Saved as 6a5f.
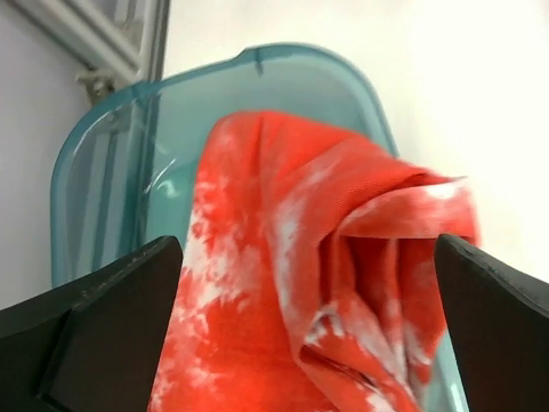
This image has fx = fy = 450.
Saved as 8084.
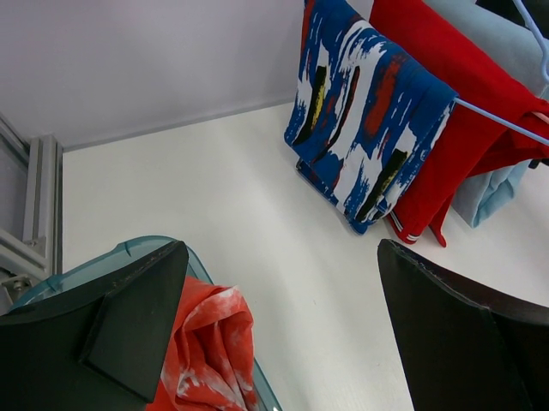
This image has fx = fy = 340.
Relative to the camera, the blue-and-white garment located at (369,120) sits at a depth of 16.5 in.
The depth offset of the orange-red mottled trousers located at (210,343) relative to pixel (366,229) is -6.5 in.
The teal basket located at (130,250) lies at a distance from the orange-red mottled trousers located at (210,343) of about 6.9 in.
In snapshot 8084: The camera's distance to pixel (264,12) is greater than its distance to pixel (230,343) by 9.3 in.
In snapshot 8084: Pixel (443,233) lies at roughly 22.0 in from the camera.
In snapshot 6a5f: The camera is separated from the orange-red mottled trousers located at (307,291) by 8.4 in.
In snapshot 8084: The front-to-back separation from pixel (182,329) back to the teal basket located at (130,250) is 5.3 in.
